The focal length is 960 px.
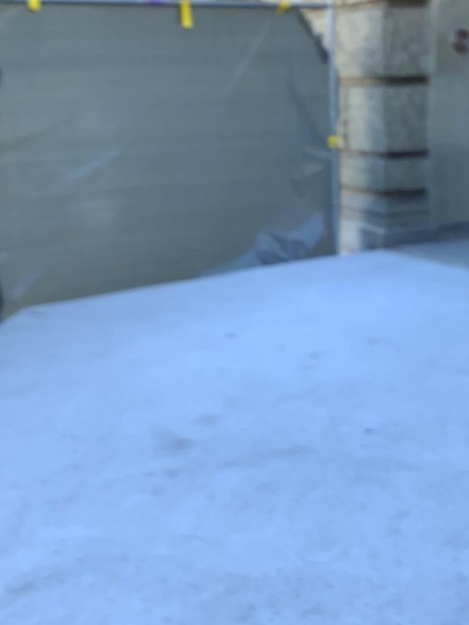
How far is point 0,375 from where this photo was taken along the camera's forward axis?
14.6ft

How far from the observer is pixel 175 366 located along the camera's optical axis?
4.39 meters

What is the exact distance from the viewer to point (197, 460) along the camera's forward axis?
133 inches

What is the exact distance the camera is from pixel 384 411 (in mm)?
3702

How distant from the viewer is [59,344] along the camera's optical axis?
488 centimetres

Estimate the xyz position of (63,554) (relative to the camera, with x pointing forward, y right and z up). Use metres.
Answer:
(2.82, -0.49, -0.69)

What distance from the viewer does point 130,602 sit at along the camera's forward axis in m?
2.55

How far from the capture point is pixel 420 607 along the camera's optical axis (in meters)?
2.43

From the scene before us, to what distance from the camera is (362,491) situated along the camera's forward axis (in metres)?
3.06

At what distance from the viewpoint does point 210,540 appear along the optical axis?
2834 millimetres
